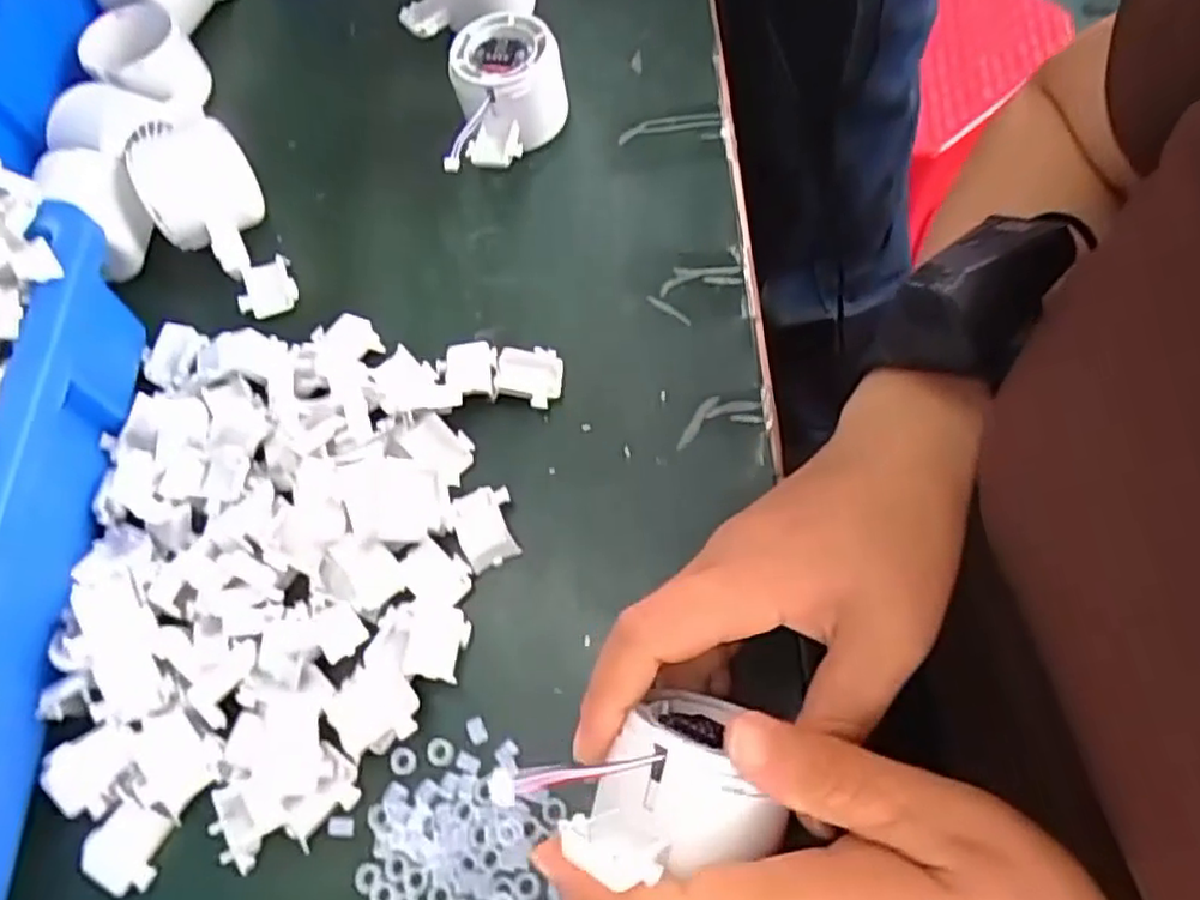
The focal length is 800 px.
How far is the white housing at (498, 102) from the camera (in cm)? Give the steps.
Edge pixels: (503, 12), (503, 169)
Physical size ≈ 8.6 cm
Size in the image = 169 - 12 = 157 px
Depth = focal length · physical size / size in the image = 800 · 8.6 / 157 = 43.8 cm
